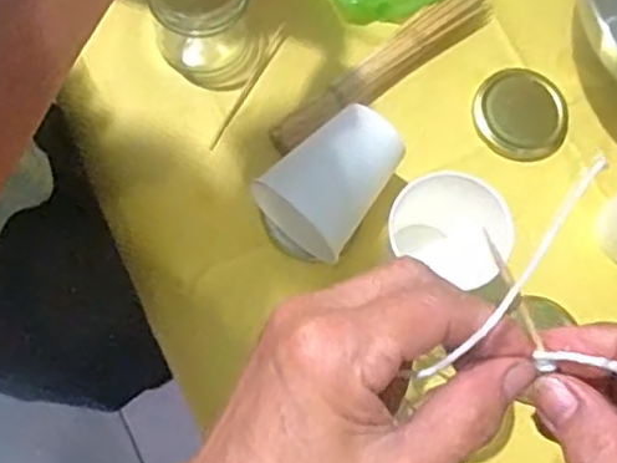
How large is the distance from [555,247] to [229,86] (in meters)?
0.26

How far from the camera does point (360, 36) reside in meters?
0.56

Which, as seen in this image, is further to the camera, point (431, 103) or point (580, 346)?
point (431, 103)

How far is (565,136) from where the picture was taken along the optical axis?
543mm

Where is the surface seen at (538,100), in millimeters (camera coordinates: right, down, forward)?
(171, -98, 546)

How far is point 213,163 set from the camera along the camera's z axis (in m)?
0.52

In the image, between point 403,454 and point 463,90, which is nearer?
point 403,454

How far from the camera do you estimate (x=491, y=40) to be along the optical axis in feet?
1.84

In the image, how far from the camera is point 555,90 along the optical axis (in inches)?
21.67

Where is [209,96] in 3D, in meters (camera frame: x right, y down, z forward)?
(-0.073, -0.099, 0.536)

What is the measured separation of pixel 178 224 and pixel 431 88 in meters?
0.21

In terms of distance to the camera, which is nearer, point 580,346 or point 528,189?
point 580,346

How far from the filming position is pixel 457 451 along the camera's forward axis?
8.86 inches

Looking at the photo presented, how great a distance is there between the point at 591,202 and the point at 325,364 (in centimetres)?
38.3

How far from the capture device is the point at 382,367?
0.22 meters

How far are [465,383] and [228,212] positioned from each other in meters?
0.32

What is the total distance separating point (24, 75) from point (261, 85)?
0.955ft

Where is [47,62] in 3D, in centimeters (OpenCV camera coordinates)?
(-9.6, -6.2, 26.9)

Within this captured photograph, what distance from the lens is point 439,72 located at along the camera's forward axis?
547 millimetres

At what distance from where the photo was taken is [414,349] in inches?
8.74

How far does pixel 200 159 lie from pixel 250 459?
328 millimetres
